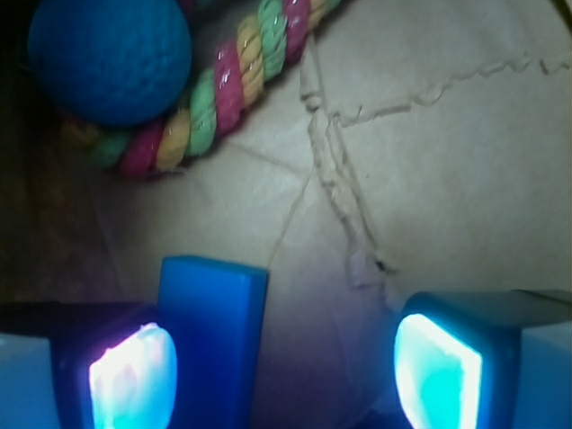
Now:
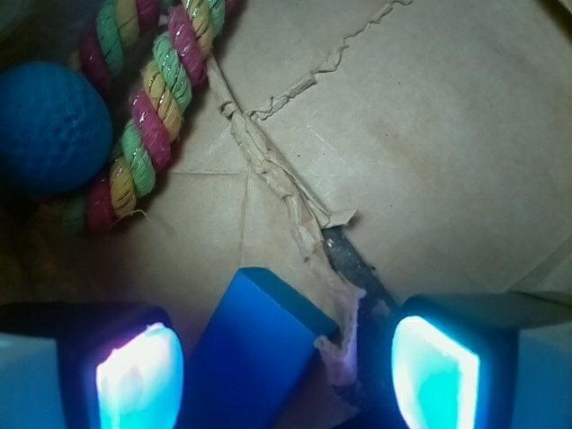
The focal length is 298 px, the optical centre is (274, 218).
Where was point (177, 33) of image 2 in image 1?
[294, 0]
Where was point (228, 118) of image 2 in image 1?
[310, 110]
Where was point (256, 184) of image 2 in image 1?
[316, 190]
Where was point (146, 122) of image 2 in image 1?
[227, 84]
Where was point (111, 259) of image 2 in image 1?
[131, 208]
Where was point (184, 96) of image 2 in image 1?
[274, 70]
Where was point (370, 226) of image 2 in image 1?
[411, 268]
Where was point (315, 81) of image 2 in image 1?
[408, 109]
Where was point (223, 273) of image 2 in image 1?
[251, 264]
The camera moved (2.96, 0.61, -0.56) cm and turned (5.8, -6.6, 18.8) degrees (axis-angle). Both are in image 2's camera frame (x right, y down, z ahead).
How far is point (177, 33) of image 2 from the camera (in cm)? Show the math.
Same point in image 1: (294, 0)
Lens distortion: too large to triangulate
Depth by eye ≈ 10.0 cm
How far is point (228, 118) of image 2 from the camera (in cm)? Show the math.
Same point in image 1: (310, 110)
Lens distortion: small
With the camera's turn undone = (310, 110) rotated by (-5.8, 6.6, -18.8) degrees = (312, 130)
Shift in x = 312 − 228 = 84 px
Pixels from centre = 312 − 274 = 38 px
Depth = (focal length × move right − pixels from centre × move ahead) / shift = (298 × 2.96 − 38 × (-0.56)) / 84 = (882.08 − (-21.28)) / 84 = 903.36 / 84 = 10.8 cm
